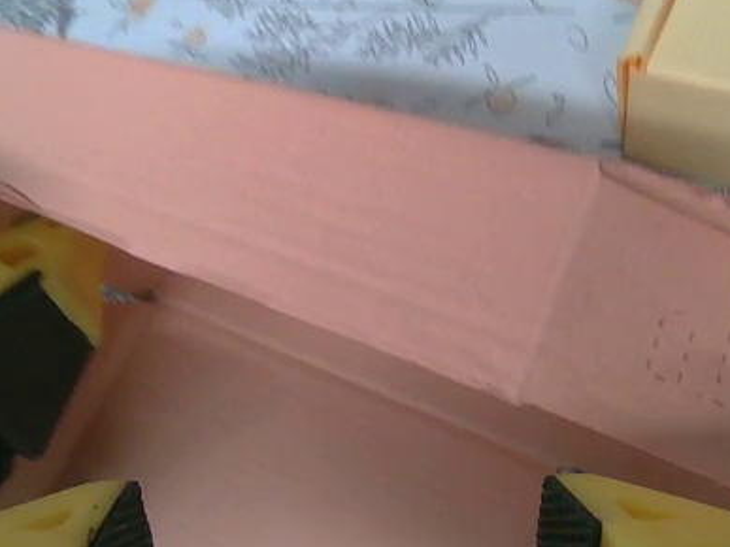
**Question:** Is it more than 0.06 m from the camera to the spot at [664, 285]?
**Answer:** Yes.

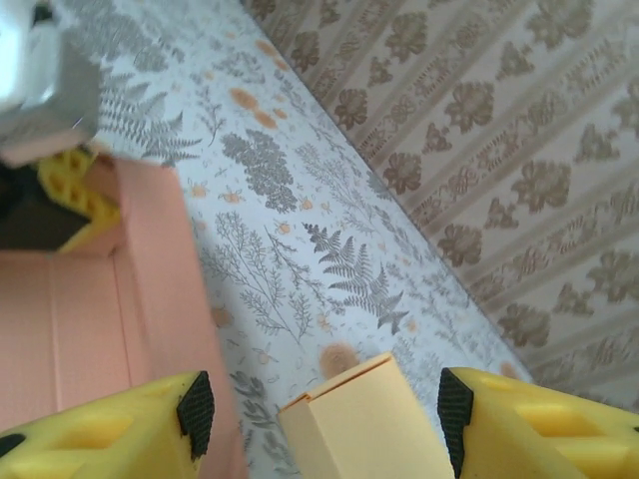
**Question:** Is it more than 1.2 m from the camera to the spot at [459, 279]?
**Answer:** No.

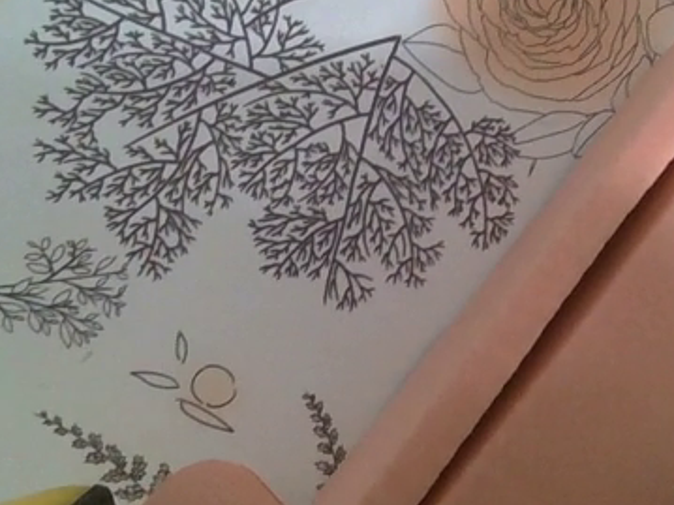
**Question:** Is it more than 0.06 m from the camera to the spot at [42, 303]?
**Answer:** Yes.

